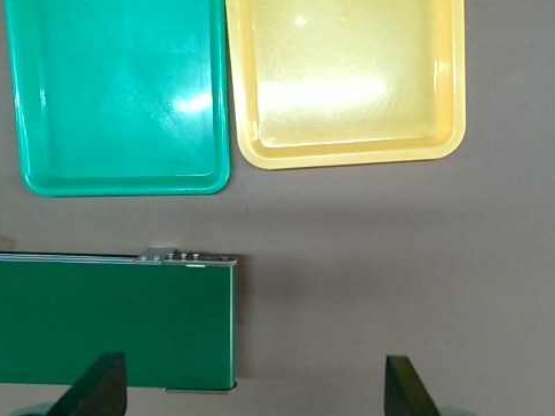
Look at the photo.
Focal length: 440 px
1. Compute the norm of the vector from the spot at (60, 200) to the yellow tray located at (343, 44). In m, please. Format: JSON
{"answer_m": 0.401}
2. How far is it from the spot at (156, 249) over to the long dark-green conveyor belt located at (70, 318) in m? Format: JSON
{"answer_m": 0.123}
3. What's the camera's distance to the long dark-green conveyor belt located at (70, 318) in m? Format: JSON
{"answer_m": 0.511}
4. How far into the scene is the spot at (117, 228), counting from the camera in m? Format: JSON
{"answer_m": 0.565}
5. The spot at (549, 344) is how far from the spot at (40, 394) in m? Format: JSON
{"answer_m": 0.679}
6. Is the spot at (549, 344) less than 0.4 meters out from the lens? Format: JSON
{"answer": false}
